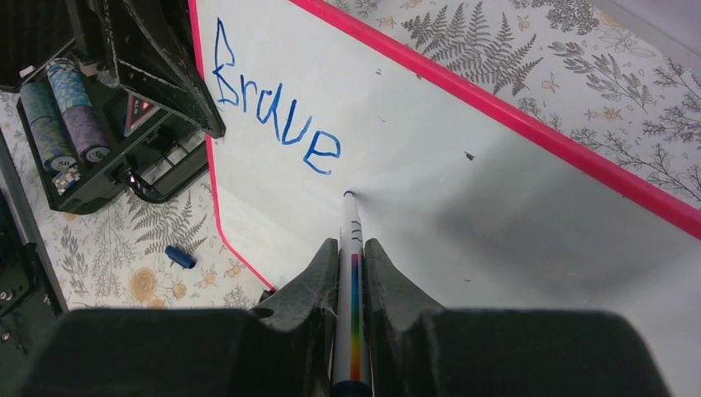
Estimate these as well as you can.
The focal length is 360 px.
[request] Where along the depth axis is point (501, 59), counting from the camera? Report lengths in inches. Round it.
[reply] 15 in.
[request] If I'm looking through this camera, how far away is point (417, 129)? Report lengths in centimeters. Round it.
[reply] 15 cm.
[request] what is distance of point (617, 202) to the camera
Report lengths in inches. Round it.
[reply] 5 in.
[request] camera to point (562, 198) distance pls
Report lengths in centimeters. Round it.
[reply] 13 cm.
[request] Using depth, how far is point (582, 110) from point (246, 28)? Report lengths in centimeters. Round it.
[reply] 32 cm.
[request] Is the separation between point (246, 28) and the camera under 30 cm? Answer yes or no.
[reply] Yes.
